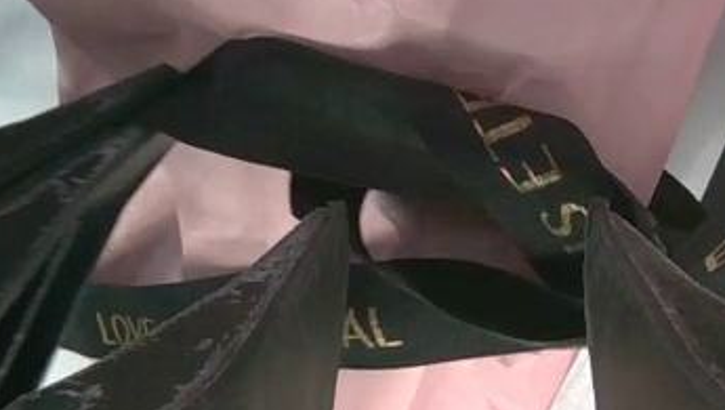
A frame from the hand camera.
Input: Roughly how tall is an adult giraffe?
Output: An adult giraffe is usually about 4.5 to 5.5 metres tall.
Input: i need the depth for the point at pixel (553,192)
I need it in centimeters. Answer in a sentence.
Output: In camera coordinates, the point at pixel (553,192) has a depth of 14.9 cm.
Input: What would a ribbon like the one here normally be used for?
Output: It is normally used for tying and decorating gifts or bouquets.
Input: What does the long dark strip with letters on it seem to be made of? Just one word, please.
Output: Fabric
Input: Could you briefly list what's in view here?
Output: A dark ribbon with gold lettering, some pink wrapping material, and the dark fingers of a gripper are in view.
